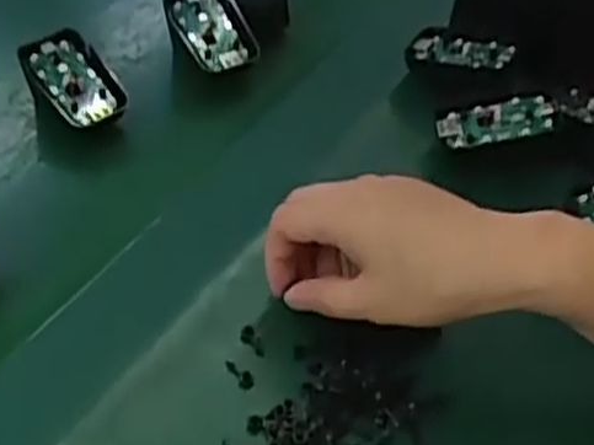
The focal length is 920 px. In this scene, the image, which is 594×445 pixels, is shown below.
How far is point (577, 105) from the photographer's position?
0.55 m

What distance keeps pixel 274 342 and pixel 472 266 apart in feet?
0.36

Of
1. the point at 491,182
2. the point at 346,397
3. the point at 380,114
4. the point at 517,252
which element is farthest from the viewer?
the point at 380,114

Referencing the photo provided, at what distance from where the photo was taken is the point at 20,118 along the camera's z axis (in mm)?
556

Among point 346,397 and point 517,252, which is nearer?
point 517,252

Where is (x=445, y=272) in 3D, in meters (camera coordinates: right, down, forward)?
(0.062, 0.021, 0.393)

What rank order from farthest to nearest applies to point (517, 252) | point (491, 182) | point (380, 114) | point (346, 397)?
point (380, 114)
point (491, 182)
point (346, 397)
point (517, 252)

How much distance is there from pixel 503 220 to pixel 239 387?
0.468ft

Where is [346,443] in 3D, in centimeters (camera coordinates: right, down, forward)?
(2.3, 10.1, 42.2)

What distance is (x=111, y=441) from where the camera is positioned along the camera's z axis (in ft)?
1.32

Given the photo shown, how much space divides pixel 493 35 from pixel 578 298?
0.779ft

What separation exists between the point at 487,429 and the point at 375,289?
0.08m

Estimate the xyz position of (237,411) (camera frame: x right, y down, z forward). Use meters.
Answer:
(-0.027, 0.087, 0.422)

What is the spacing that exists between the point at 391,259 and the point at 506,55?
0.21m

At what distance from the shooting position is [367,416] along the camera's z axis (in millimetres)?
428

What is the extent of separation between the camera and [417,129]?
0.56m

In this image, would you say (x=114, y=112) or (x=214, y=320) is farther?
(x=114, y=112)

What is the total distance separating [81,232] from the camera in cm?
51.4

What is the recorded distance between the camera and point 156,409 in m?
0.42

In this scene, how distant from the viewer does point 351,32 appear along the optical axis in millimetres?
749

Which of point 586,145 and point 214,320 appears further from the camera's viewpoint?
point 586,145

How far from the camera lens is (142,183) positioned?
0.57 m

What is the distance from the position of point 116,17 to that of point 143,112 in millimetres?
197
